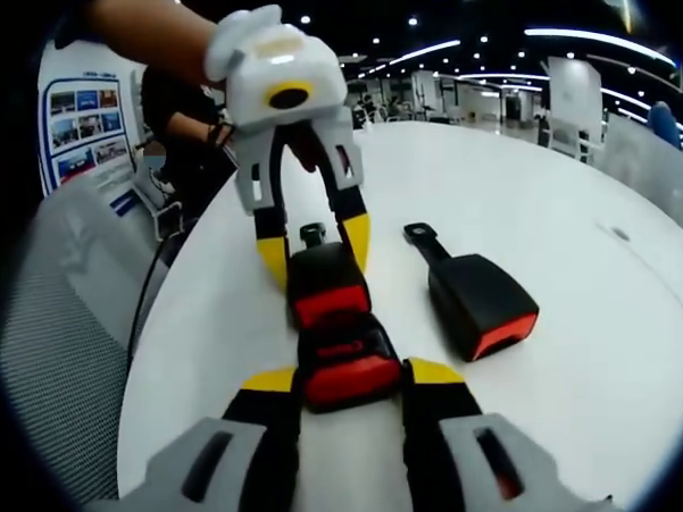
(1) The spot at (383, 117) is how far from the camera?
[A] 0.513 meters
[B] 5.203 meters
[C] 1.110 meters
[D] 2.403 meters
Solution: [B] 5.203 meters
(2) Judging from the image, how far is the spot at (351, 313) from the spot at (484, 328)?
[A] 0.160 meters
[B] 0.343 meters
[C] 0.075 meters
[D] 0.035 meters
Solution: [C] 0.075 meters
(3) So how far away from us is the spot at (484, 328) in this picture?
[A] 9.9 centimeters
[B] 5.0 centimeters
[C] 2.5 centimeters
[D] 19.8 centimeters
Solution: [A] 9.9 centimeters
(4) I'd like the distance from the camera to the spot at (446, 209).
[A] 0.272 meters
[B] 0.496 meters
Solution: [A] 0.272 meters
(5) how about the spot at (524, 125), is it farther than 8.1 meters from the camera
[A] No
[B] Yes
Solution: [A] No
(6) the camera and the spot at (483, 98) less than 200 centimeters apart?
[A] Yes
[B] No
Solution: [B] No
